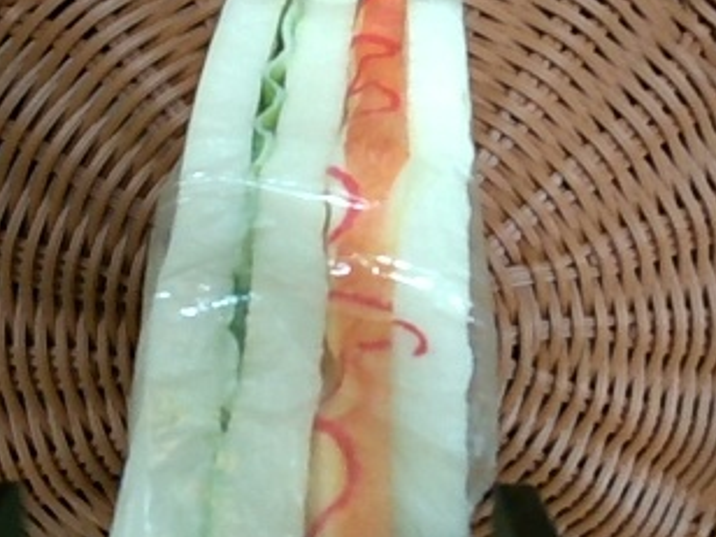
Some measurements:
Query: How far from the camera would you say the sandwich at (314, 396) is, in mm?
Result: 132 mm
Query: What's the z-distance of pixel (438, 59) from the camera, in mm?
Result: 167 mm
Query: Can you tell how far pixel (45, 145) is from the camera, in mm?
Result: 207 mm
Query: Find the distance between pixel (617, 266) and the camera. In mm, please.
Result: 220 mm
